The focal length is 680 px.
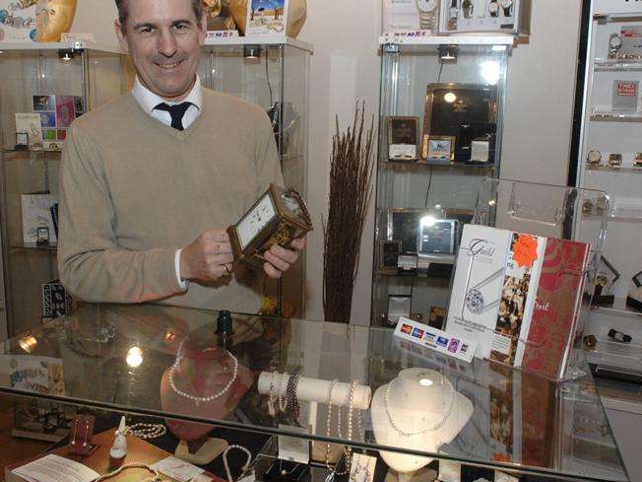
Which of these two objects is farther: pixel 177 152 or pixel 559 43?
pixel 559 43

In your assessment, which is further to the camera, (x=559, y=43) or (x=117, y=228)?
(x=559, y=43)

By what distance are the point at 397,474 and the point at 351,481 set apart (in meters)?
0.11

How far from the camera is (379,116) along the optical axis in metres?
3.60

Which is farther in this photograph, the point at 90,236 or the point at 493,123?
the point at 493,123

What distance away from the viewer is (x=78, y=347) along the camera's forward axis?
1.59 meters

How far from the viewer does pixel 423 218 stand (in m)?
3.70

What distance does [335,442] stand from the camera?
1192 millimetres

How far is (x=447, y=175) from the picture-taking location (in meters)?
3.69

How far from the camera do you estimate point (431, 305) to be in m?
3.65

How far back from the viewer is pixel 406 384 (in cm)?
141

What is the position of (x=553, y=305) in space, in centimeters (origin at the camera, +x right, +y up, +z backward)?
(48, -13, -143)

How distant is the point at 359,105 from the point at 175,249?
233cm

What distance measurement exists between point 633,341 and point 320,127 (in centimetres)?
203

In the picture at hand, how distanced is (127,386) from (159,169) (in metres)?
1.03

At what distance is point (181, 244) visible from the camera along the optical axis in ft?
7.34

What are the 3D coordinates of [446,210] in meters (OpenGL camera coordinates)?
(0.68, 0.16, -3.70)

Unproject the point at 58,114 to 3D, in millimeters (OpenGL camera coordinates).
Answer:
(-1528, 734, -3866)

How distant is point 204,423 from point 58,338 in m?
0.59

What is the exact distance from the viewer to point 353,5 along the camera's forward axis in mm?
3916

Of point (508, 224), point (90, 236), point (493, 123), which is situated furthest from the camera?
point (493, 123)

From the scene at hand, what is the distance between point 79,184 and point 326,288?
192 cm

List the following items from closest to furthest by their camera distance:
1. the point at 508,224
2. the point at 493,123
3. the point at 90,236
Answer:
the point at 508,224 < the point at 90,236 < the point at 493,123
